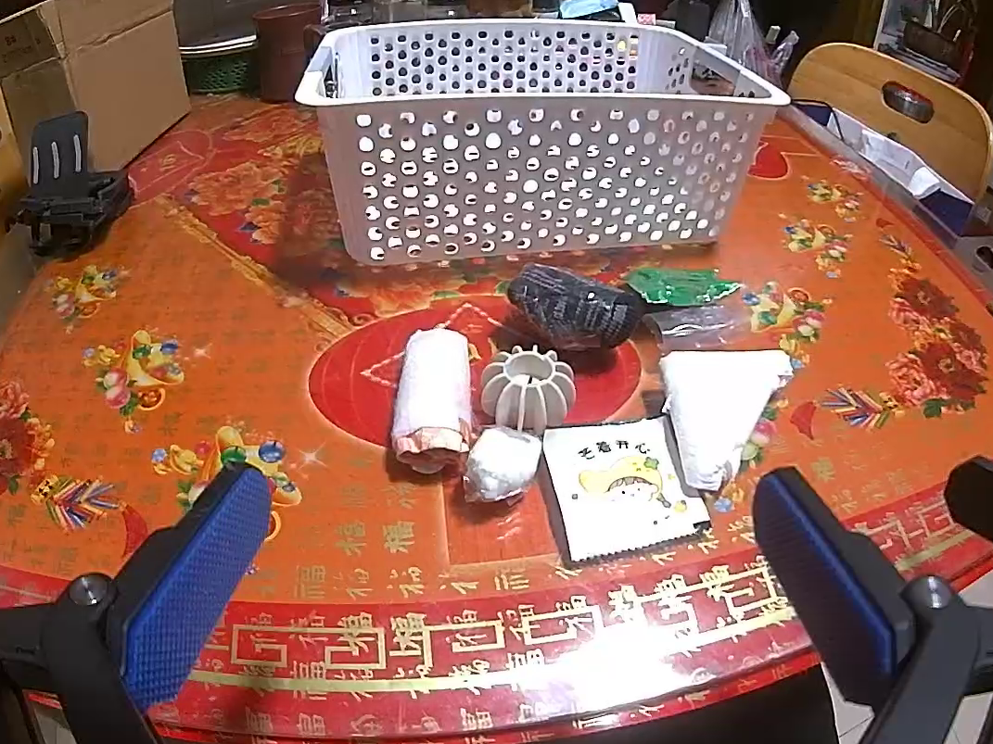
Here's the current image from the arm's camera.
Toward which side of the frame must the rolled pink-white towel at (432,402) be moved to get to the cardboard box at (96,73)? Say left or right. Left.
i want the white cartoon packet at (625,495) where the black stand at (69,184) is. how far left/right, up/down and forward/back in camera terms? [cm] 41.1 cm to the left, 17.9 cm up, 12.4 cm forward.
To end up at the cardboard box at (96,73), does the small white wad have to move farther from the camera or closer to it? Farther.
